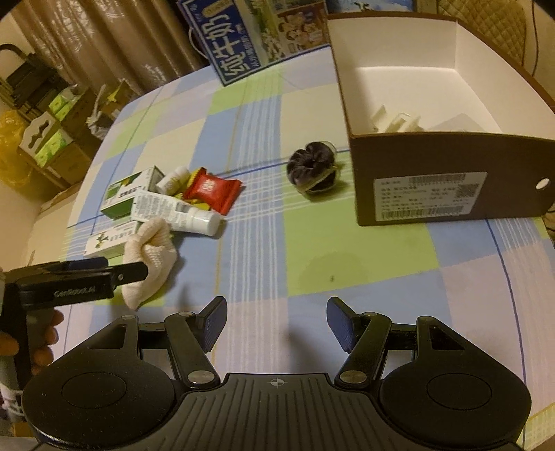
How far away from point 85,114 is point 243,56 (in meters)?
1.091

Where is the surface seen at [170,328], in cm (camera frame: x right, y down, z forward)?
(-3.8, 3.1, 8.3)

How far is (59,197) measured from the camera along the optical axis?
44.57 inches

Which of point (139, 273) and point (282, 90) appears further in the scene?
point (282, 90)

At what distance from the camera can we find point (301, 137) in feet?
1.115

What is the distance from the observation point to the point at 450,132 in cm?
13.4

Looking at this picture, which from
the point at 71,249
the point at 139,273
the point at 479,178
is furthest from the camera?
the point at 71,249

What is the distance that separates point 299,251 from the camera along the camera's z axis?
262 millimetres

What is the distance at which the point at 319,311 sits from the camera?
227 mm

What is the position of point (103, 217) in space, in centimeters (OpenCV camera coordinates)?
(-31.8, -4.2, 40.3)

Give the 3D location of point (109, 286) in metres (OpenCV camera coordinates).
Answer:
(-0.136, 0.037, 0.179)

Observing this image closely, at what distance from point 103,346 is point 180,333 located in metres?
0.028

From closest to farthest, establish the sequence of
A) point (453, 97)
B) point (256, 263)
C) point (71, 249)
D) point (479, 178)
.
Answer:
point (479, 178), point (256, 263), point (453, 97), point (71, 249)

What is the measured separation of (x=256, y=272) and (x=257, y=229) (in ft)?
0.173

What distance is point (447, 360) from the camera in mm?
56

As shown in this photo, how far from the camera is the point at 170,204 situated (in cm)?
30.8

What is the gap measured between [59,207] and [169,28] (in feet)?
3.919

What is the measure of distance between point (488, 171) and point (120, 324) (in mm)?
253

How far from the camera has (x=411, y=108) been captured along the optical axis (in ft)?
1.019

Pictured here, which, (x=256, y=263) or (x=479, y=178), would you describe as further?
(x=256, y=263)

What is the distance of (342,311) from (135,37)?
180.8 centimetres

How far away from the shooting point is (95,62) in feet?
3.645

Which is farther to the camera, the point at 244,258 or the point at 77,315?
the point at 77,315
